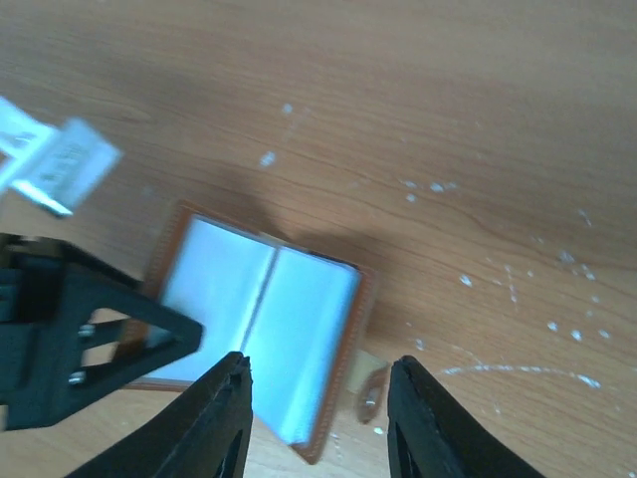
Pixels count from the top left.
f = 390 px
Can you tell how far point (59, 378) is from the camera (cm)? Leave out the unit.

15.9

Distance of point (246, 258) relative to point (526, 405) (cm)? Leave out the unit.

18.0

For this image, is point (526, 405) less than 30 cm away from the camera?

yep

